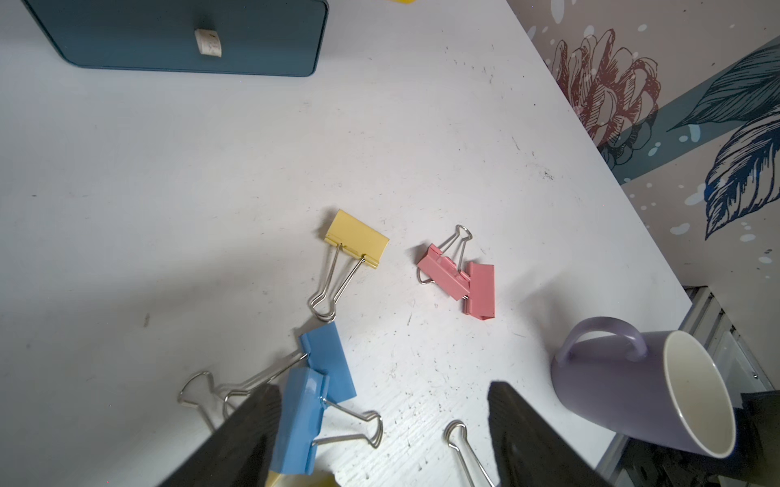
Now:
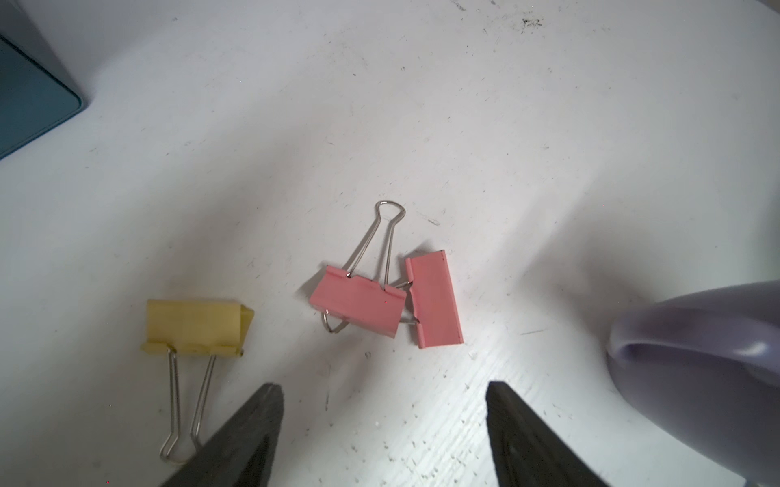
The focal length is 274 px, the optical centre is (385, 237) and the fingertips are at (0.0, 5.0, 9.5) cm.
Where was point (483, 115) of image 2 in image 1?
[516, 209]
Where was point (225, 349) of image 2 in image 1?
[370, 261]
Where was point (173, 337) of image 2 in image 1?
[344, 239]
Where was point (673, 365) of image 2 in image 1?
[590, 362]
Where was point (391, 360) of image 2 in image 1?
[447, 314]
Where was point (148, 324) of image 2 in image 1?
[333, 223]
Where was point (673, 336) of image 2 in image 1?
[602, 326]
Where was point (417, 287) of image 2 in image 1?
[473, 279]
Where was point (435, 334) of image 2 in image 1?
[478, 308]
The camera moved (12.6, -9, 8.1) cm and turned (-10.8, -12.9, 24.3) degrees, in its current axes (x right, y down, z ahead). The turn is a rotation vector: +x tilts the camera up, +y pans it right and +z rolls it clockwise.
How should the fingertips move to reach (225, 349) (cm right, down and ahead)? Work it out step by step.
Same point in image 1: (370, 261)
Lens distortion: small
With the camera's turn undone = (370, 261) rotated by (10.8, 12.9, -24.3) degrees = (431, 201)
Shift in x = 431 - 225 = 206 px
Pixels from centre = 431 - 385 = 46 px
Depth = (focal length * move right - pixels from centre * move ahead) / shift = (274 * 12.6 - 46 * 8.1) / 206 = (3452.4 - 372.6) / 206 = 3079.8 / 206 = 15.0 cm
Right of the camera: about -8.7 cm
Down from the camera: about 5.7 cm
From the fingertips = (right, down, depth) - fingertips = (-8.7, 5.7, 15.0) - (0.0, 5.0, 9.5) = (-8.7, 0.7, 5.5) cm
If I closed now, would that point be between the fingertips? no
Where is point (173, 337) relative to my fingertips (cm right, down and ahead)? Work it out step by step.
Same point in image 1: (344, 239)
Lens distortion: small
With the camera's turn undone = (344, 239) rotated by (10.8, 12.9, -24.3) degrees = (398, 192)
Shift in x = 398 - 173 = 225 px
Pixels from centre = 398 - 385 = 13 px
Depth = (focal length * move right - pixels from centre * move ahead) / shift = (274 * 12.6 - 13 * 8.1) / 225 = (3452.4 - 105.3) / 225 = 3347.1 / 225 = 14.9 cm
Right of the camera: about -11.6 cm
Down from the camera: about 5.1 cm
From the fingertips = (right, down, depth) - fingertips = (-11.6, 5.1, 14.9) - (0.0, 5.0, 9.5) = (-11.6, 0.1, 5.4) cm
If I closed now, would that point be between the fingertips? no
